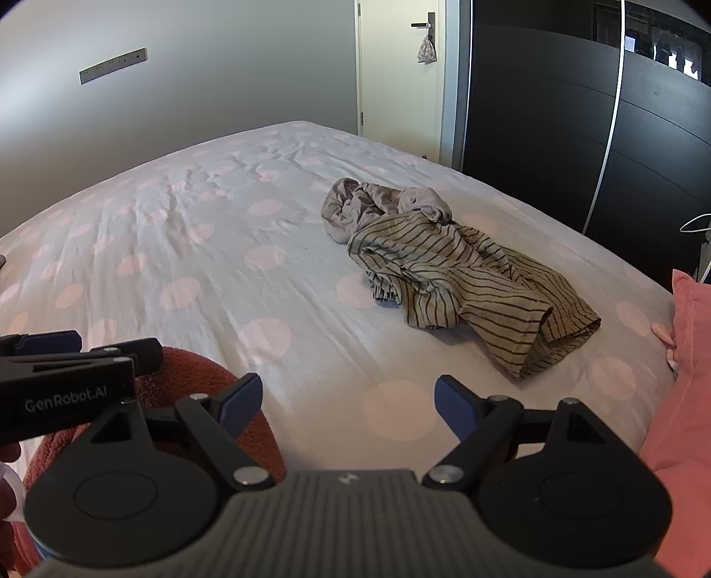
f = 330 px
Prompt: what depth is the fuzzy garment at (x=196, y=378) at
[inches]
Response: 7.2 inches.

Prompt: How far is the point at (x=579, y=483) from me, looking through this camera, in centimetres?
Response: 4.6 centimetres.

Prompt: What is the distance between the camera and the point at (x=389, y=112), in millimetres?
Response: 2019 millimetres.

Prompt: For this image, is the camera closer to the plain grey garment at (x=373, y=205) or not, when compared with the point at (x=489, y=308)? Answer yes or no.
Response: No.

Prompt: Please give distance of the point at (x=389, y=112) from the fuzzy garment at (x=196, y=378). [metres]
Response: 2.302 metres.

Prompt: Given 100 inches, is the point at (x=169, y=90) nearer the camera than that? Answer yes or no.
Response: Yes.

